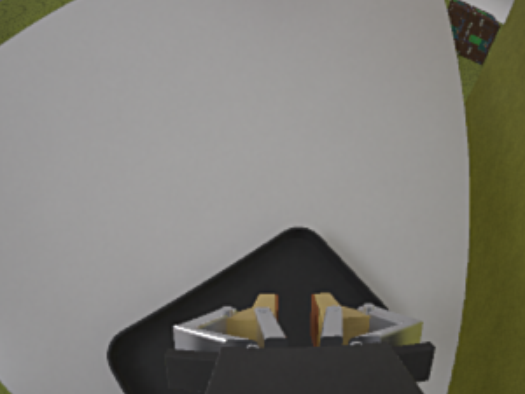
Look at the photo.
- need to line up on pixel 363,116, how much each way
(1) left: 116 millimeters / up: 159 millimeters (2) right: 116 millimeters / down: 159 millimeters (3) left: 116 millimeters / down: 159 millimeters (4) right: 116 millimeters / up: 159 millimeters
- (4)
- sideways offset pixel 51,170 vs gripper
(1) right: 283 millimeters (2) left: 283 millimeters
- (2)
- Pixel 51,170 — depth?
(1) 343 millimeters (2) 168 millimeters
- (1)
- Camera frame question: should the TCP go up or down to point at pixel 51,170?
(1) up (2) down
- (1)
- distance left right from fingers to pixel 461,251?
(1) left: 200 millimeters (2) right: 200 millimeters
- (2)
